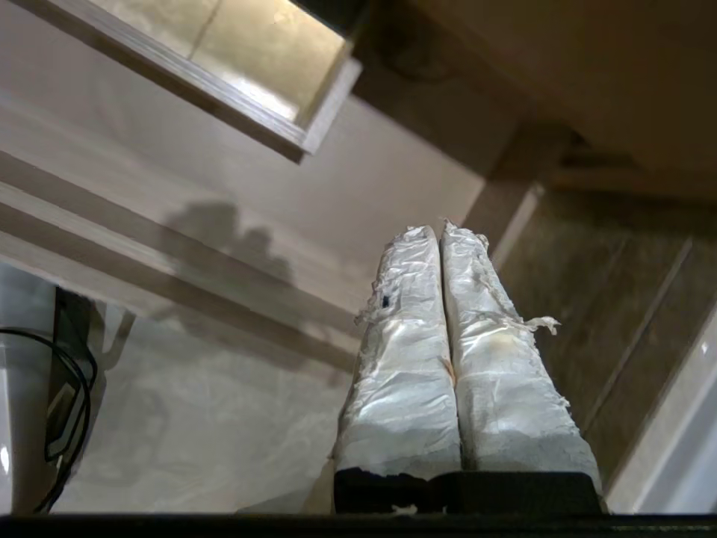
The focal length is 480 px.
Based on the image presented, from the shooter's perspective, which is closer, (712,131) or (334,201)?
(712,131)

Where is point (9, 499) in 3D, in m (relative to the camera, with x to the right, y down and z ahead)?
(-0.418, 0.277, 0.606)

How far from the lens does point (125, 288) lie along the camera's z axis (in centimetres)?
42.8

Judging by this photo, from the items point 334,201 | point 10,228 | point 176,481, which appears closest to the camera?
point 10,228

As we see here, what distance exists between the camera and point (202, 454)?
876mm

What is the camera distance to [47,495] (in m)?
0.66

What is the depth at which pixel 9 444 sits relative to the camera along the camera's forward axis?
0.60 m

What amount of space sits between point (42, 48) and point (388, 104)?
345 mm

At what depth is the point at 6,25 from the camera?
0.47 m

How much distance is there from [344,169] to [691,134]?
0.35 m

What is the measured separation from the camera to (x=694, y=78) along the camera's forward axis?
0.25m

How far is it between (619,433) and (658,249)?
18.8cm

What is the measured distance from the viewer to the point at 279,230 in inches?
22.25

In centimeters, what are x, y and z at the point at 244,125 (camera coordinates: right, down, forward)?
(-12.1, -15.4, 52.7)

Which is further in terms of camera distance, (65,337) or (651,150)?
(65,337)

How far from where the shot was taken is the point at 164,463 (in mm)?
862

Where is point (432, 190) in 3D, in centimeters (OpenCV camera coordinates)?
(9.2, -9.8, 59.4)

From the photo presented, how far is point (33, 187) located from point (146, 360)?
41.6 centimetres

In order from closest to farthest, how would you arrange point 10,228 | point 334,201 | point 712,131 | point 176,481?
1. point 712,131
2. point 10,228
3. point 334,201
4. point 176,481

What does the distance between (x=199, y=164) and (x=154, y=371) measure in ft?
1.48

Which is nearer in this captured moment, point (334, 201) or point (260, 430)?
point (334, 201)

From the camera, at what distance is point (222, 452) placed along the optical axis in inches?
34.85

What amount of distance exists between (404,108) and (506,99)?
4.81 inches
